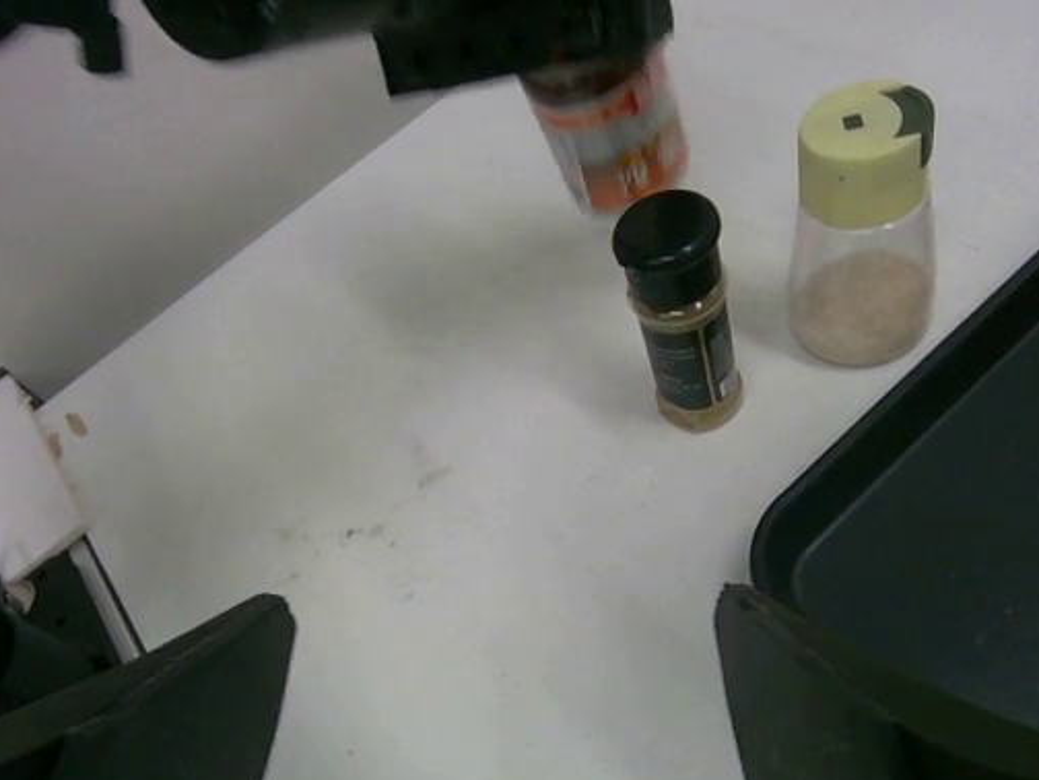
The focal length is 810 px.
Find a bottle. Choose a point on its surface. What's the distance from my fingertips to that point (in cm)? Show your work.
Where the fingertips would meet: at (502, 607), depth ≈ 14.9 cm
Bottle: at (862, 258), depth ≈ 32.2 cm
Ahead = object depth - fingertip depth = 32.2 - 14.9 = 17.3 cm
Right of the fingertips ≈ 13.8 cm
Down from the fingertips ≈ -11.7 cm
Total distance = sqrt(ahead^2 + right^2 + down^2) = sqrt(17.3^2 + 13.8^2 + (-11.7)^2) = 25.0 cm
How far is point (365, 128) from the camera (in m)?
0.664
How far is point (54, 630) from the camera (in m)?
0.421
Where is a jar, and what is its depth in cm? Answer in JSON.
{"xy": [605, 112], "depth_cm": 31.7}
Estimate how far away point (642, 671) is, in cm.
32.4
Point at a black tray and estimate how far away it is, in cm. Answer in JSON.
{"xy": [986, 535], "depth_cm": 31.0}
